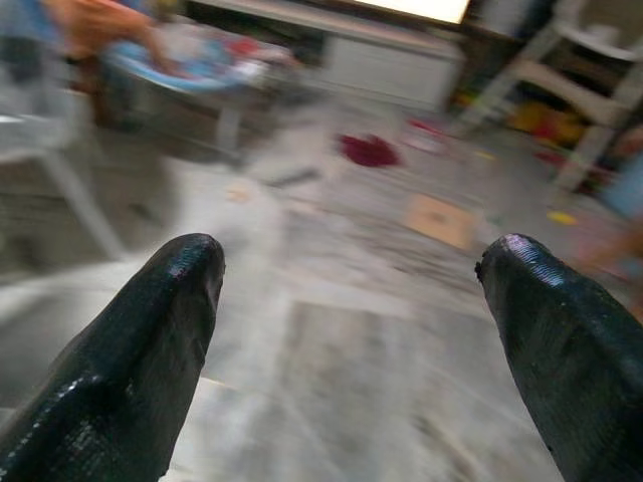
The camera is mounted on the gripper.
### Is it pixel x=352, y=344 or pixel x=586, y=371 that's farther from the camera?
pixel x=352, y=344

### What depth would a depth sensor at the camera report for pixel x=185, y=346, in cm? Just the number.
7.5

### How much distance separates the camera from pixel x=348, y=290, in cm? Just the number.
103.5

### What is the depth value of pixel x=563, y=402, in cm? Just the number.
7.2

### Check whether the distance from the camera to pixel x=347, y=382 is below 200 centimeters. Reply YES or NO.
YES.

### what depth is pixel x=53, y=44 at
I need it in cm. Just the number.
82.2

